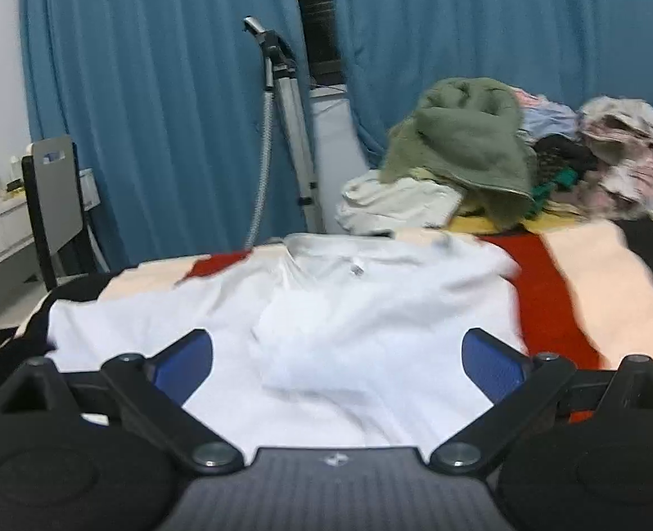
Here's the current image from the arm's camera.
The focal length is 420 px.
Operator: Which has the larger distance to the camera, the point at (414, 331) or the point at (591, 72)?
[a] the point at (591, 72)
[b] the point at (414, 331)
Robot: [a]
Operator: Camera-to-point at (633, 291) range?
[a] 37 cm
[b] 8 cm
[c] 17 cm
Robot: [a]
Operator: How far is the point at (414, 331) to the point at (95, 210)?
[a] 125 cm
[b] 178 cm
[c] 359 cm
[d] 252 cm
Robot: [b]
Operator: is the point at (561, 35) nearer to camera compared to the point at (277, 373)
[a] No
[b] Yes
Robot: [a]
